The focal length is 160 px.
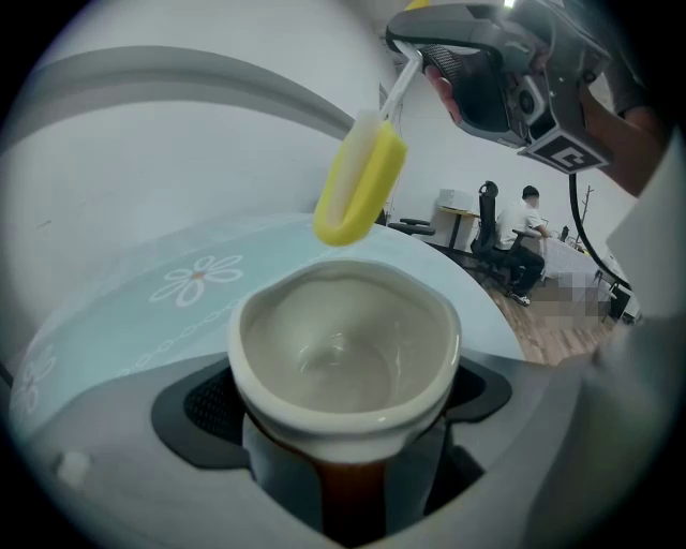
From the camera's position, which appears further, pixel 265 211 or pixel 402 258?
pixel 265 211

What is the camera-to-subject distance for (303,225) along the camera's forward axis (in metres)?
0.500

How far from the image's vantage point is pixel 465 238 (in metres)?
2.278

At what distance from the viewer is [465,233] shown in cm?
223.7

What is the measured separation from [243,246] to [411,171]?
112.81 inches

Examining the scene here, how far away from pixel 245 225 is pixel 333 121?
1346 mm

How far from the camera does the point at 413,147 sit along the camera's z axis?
2123mm

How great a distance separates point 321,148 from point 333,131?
0.277 meters

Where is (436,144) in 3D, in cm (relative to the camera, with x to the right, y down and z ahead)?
(145.0, -196.4, 192.5)

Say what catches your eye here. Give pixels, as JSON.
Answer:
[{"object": "person", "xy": [525, 225]}, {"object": "cup", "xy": [343, 343]}]

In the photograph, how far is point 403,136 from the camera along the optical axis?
2117mm

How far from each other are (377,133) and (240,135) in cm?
95.5

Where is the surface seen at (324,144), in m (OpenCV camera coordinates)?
(-0.159, -1.040, 1.130)

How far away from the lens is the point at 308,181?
43.75 inches

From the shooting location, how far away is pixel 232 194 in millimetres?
674

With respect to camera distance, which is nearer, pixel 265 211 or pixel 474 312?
pixel 474 312

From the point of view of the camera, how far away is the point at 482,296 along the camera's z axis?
184 millimetres

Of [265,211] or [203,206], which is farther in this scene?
[265,211]
